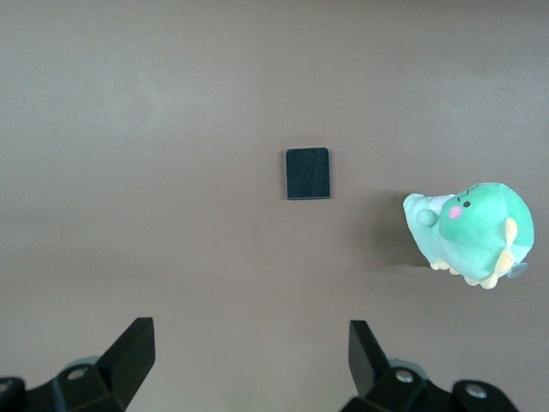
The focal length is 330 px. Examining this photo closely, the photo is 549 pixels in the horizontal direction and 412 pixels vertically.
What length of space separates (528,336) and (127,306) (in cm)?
72.8

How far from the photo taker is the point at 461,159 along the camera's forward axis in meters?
0.545

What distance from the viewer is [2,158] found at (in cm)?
57.3

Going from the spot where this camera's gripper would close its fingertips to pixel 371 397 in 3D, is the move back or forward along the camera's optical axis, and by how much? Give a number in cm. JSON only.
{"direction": "back", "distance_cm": 6.8}

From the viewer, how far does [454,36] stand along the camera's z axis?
0.516m

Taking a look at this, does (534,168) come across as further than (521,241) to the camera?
Yes

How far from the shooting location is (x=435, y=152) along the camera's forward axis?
545 millimetres

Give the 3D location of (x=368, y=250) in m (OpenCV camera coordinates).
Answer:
(0.159, 0.074, 0.576)

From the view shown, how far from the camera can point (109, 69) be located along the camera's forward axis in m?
0.544

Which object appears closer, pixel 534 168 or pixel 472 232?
pixel 472 232

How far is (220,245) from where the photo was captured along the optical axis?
58.5cm

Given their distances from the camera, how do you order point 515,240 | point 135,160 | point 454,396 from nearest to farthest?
point 454,396 → point 515,240 → point 135,160

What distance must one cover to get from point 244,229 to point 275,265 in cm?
8.5

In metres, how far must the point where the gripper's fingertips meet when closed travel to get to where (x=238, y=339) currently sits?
0.488

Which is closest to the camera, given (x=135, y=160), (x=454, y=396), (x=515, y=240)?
(x=454, y=396)

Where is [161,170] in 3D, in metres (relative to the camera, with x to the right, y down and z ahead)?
(-0.197, -0.063, 0.567)

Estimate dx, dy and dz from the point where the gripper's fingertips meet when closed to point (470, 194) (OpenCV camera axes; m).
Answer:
(0.255, -0.076, 0.252)

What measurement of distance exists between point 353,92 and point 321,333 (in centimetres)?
42.4

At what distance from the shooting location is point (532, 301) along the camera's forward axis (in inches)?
22.76

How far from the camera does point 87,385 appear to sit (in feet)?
0.344

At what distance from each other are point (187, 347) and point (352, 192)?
416 mm

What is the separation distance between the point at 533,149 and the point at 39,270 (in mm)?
885

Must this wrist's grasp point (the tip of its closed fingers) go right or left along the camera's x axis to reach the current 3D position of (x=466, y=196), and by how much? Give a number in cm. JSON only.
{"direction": "right", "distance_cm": 25.1}

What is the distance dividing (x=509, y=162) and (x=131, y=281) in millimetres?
683

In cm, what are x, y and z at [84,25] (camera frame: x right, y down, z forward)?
(-31.3, -29.6, 53.5)

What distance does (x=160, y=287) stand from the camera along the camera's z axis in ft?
1.974

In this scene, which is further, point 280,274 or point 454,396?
point 280,274
